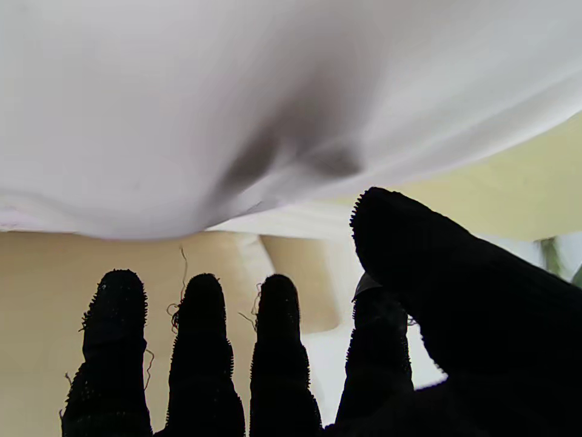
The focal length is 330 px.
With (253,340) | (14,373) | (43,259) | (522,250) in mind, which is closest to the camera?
(14,373)

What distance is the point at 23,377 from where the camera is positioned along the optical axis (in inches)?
9.00

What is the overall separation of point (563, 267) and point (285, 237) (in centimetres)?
78.2

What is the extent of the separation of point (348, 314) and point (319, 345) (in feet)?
0.202

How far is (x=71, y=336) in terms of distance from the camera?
25.6cm

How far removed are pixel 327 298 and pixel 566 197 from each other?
39.4cm

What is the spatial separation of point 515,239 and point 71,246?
0.812 meters

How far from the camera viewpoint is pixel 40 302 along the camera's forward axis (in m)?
0.255

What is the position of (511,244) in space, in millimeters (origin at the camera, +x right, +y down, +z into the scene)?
(493, 59, 771)

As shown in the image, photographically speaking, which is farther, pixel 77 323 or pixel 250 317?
pixel 250 317

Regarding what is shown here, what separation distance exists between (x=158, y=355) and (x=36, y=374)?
0.089 meters

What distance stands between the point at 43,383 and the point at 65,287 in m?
0.074

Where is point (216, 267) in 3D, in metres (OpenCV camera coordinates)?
(-0.080, 0.052, 0.347)

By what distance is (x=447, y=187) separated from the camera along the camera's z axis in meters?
0.431

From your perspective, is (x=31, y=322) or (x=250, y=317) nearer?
(x=31, y=322)

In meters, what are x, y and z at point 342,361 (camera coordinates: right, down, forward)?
(0.058, 0.163, 0.382)

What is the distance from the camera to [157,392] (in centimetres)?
27.1

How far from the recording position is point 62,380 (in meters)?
0.240

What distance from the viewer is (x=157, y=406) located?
0.267m

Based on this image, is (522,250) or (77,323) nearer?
(77,323)

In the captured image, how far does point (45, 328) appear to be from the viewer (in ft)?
0.818

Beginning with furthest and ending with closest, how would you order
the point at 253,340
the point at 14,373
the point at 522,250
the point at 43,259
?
the point at 522,250 > the point at 253,340 > the point at 43,259 > the point at 14,373

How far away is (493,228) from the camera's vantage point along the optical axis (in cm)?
64.5
